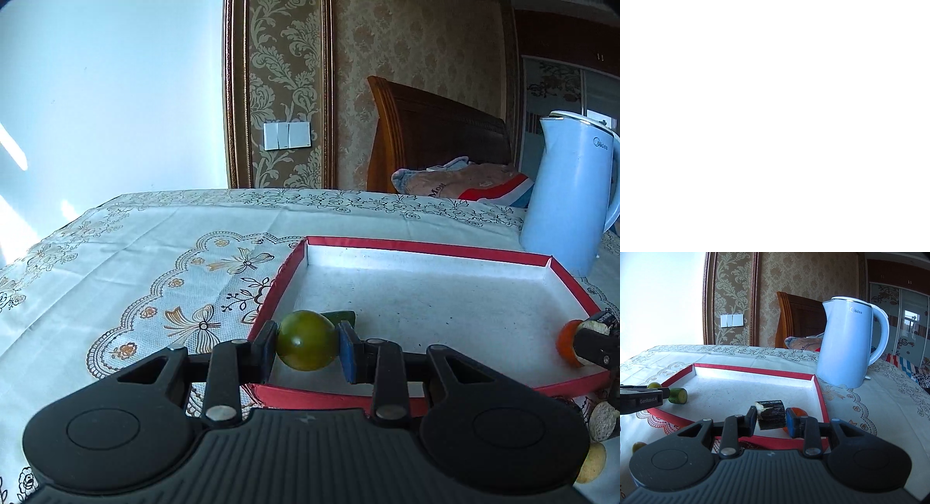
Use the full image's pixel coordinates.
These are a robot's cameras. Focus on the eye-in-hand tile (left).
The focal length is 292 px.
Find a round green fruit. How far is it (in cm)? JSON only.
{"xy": [307, 340], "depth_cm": 13.2}
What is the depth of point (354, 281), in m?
0.292
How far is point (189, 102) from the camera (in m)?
0.721
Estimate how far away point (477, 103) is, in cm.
166.6
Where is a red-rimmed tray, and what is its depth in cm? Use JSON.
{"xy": [427, 247], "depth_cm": 29.6}
